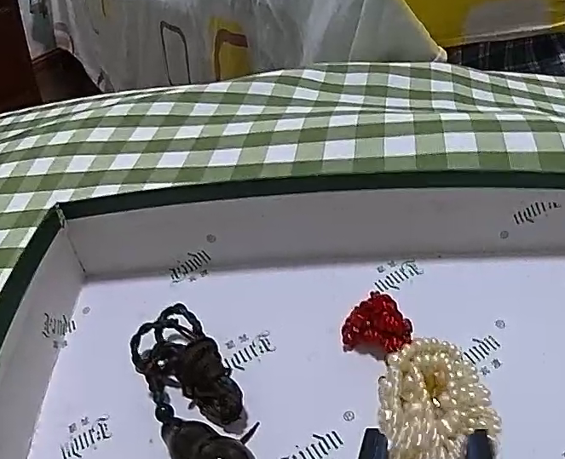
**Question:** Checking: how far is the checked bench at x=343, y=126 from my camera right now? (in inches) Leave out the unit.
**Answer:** 10.6

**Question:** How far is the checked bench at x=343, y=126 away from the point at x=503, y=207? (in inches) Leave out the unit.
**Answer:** 4.6

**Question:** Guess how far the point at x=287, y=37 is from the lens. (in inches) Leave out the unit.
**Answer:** 18.0

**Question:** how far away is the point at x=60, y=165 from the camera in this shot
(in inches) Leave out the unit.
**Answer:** 11.2

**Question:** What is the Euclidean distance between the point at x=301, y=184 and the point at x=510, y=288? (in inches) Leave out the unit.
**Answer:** 3.2

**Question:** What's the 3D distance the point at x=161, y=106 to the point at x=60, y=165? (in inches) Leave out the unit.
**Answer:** 2.9

